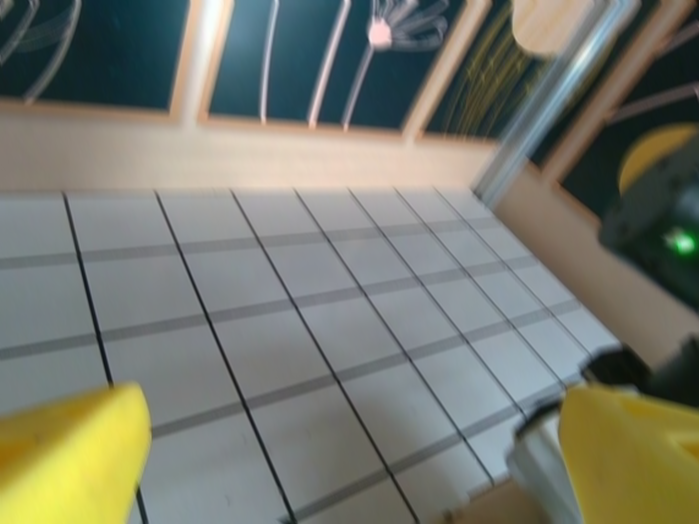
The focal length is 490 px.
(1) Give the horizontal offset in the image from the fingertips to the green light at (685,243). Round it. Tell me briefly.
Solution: Close to 13cm right.
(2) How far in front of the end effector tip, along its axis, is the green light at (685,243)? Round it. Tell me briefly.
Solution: Still 10cm.
